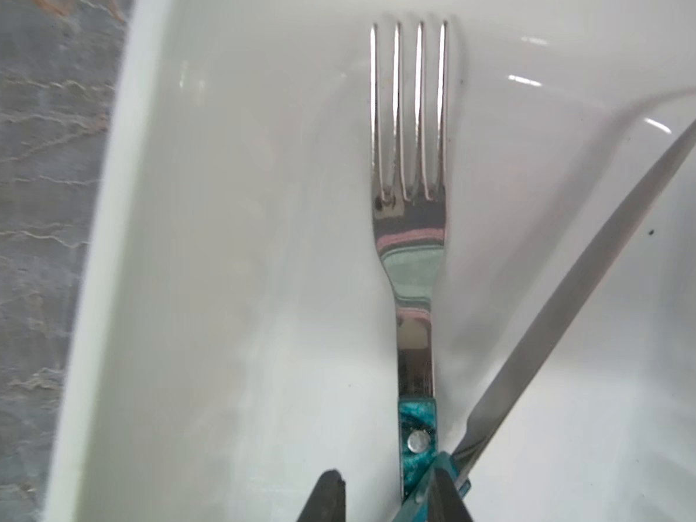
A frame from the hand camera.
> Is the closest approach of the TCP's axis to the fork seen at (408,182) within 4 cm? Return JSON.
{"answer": false}
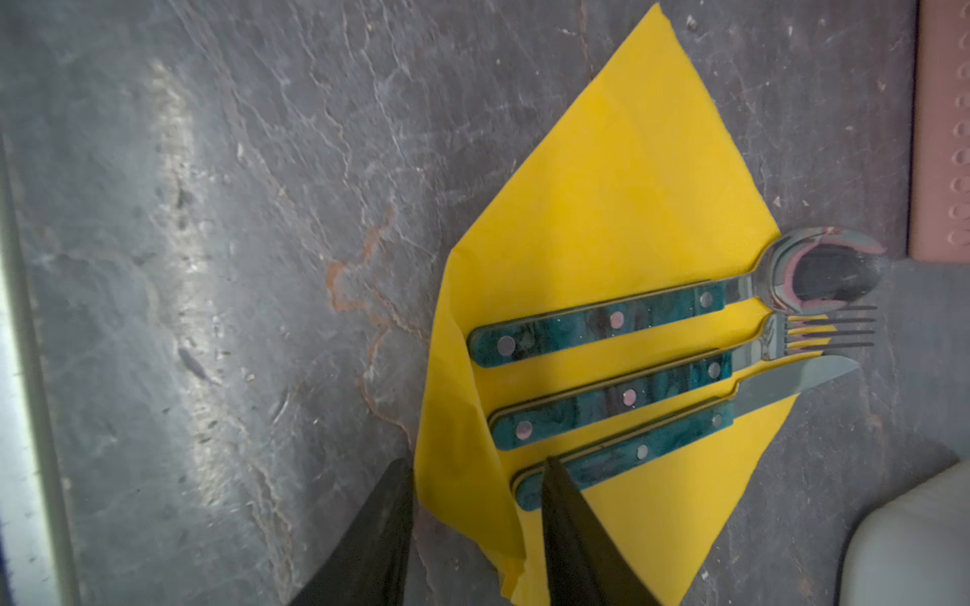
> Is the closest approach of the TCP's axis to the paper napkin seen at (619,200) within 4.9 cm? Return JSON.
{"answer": false}
